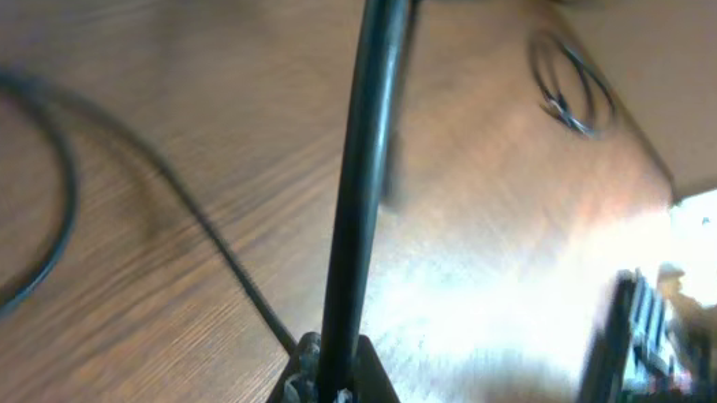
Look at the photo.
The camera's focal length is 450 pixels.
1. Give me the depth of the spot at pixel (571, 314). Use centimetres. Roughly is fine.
Looking through the camera, the spot at pixel (571, 314) is about 47 cm away.
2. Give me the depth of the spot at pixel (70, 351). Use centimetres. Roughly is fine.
Looking through the camera, the spot at pixel (70, 351) is about 21 cm away.
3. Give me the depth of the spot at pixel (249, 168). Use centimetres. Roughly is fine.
Looking through the camera, the spot at pixel (249, 168) is about 30 cm away.
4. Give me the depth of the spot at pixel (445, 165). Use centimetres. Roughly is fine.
Looking through the camera, the spot at pixel (445, 165) is about 43 cm away.
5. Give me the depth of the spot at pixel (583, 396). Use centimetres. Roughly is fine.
Looking through the camera, the spot at pixel (583, 396) is about 43 cm away.
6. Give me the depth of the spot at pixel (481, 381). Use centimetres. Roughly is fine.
Looking through the camera, the spot at pixel (481, 381) is about 36 cm away.
